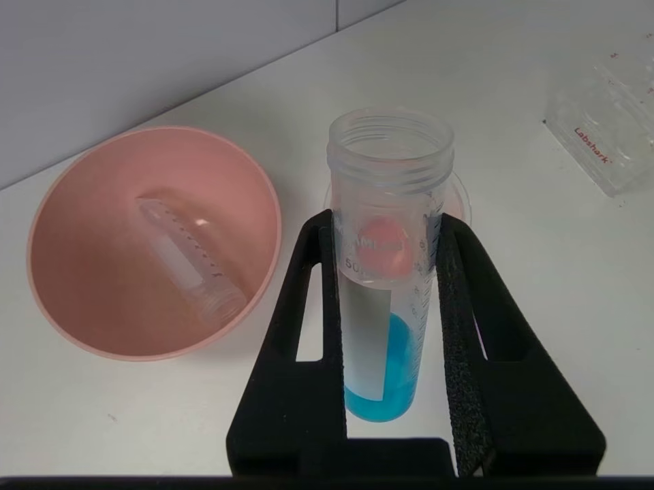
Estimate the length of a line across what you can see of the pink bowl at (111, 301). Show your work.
Actual size ≈ 14.8 cm
Edges: (154, 128), (154, 358)
Size in the image = 358 − 128 = 230 px
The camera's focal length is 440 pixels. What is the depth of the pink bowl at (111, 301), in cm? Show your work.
Depth = focal length × actual size ÷ size in the image = 440 × 14.8 ÷ 230 = 28.3 cm
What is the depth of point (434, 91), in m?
0.397
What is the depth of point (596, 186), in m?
0.368
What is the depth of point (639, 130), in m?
0.382
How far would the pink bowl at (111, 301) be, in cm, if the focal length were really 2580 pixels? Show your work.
Depth = focal length × actual size ÷ size in the image = 2580 × 14.8 ÷ 230 = 166.0 cm
